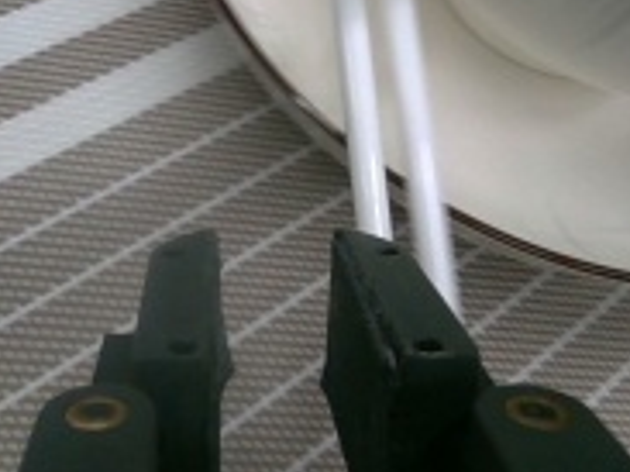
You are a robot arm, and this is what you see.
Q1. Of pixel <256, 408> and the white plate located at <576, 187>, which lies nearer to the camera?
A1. pixel <256, 408>

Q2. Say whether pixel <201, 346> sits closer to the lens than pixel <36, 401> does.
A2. yes

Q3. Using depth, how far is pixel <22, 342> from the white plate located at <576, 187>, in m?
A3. around 0.122 meters

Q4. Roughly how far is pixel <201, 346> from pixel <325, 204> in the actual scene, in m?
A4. around 0.087 meters

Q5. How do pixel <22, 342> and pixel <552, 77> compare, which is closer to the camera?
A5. pixel <22, 342>

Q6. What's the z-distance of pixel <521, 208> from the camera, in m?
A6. around 0.165 meters

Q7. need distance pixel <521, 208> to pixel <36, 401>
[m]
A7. around 0.105 meters

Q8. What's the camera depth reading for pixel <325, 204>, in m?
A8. around 0.160 meters

